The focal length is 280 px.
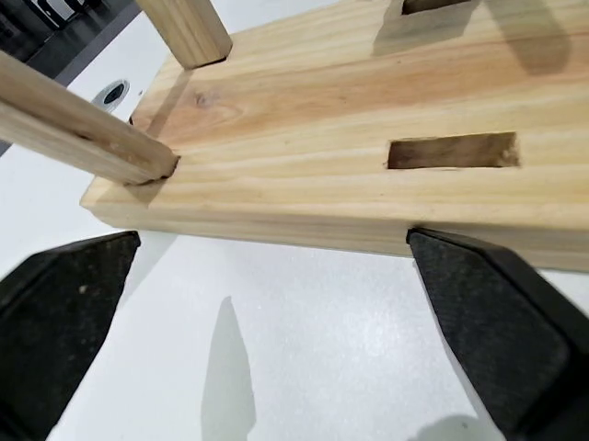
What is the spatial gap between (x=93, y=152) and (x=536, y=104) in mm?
176

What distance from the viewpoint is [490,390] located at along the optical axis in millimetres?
62

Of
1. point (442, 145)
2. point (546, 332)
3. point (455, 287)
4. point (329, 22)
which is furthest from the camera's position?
point (329, 22)

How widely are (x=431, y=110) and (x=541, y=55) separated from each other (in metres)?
0.04

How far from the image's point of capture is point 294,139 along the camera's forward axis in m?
0.13

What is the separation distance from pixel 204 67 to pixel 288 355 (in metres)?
0.20

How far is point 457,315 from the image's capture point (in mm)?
72

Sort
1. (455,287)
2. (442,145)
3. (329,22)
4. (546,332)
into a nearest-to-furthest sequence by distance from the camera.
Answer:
(546,332) → (455,287) → (442,145) → (329,22)

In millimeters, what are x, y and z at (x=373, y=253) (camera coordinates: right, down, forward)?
(35, 9, 121)

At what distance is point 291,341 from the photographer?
0.384ft

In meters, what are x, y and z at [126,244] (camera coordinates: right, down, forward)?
(-0.055, 0.004, 0.092)

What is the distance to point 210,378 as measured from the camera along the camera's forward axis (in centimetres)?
12.2

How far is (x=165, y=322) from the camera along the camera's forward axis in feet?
0.47

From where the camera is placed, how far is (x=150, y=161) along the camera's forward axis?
0.477ft

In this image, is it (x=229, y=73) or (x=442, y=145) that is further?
(x=229, y=73)

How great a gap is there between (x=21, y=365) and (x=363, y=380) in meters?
0.10

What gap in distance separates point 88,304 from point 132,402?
8.5cm

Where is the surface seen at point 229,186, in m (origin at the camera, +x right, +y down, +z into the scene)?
(-0.030, -0.022, 0.133)

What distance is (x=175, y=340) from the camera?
137 millimetres

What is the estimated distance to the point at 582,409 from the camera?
4.4 centimetres

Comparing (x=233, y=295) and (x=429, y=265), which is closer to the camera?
(x=429, y=265)

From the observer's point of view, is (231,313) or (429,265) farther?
(231,313)

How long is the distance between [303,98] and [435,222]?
0.301 ft
